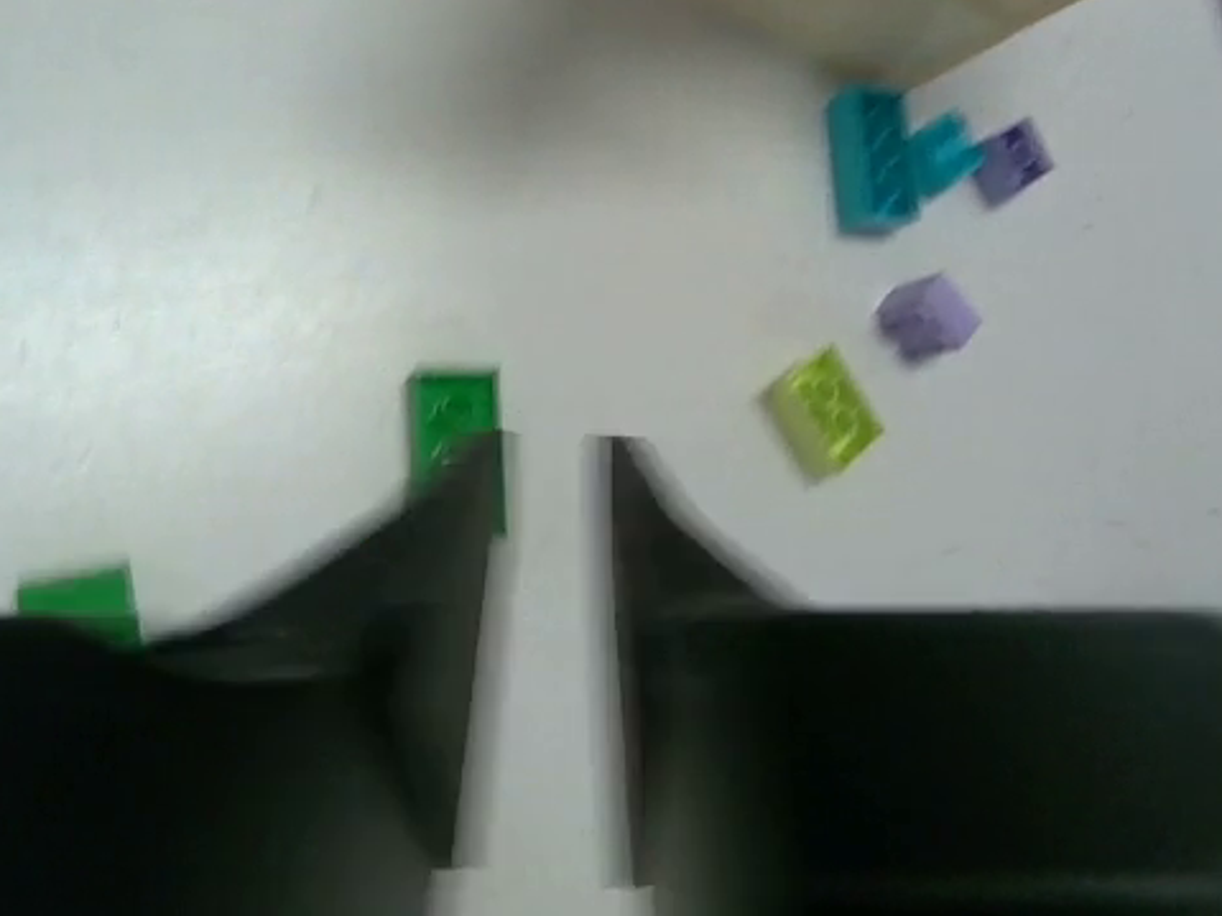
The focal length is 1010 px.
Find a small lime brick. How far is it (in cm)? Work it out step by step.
Location: (817, 404)
Edges: (794, 366), (851, 462)
Size in the image = sqrt((851 - 794)**2 + (462 - 366)**2) = 112 px
Actual size ~ 5.0 cm
Depth = focal length * actual size / size in the image = 1010 * 5.0 / 112 = 45.1 cm
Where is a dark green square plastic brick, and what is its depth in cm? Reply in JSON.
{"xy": [90, 600], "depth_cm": 30.2}
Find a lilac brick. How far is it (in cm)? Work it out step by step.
Location: (924, 315)
Edges: (900, 287), (954, 348)
Size in the image = sqrt((954 - 900)**2 + (348 - 287)**2) = 81 px
Actual size ~ 3.7 cm
Depth = focal length * actual size / size in the image = 1010 * 3.7 / 81 = 46.1 cm
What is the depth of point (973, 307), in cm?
50.3
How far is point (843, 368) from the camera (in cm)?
43.2
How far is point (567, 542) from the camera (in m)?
0.387
